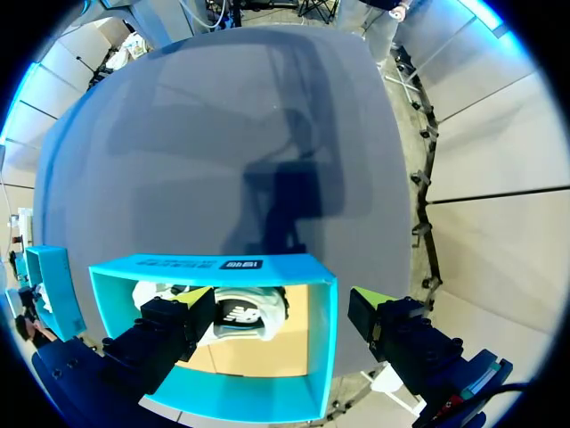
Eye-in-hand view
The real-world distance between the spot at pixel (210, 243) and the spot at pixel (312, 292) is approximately 197 millimeters.
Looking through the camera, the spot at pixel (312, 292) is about 294 millimeters away.
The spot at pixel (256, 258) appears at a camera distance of 296 millimeters.
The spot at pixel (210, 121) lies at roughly 324 millimeters from the camera.
